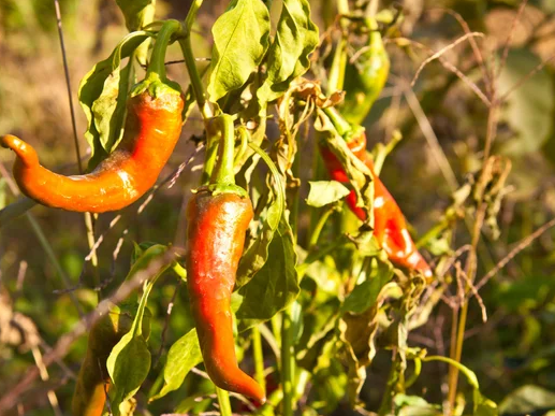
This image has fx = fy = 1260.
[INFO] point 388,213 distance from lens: 74.6 cm
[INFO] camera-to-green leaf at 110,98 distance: 66.2 cm
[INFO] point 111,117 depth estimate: 66.7 cm
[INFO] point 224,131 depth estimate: 62.2 cm
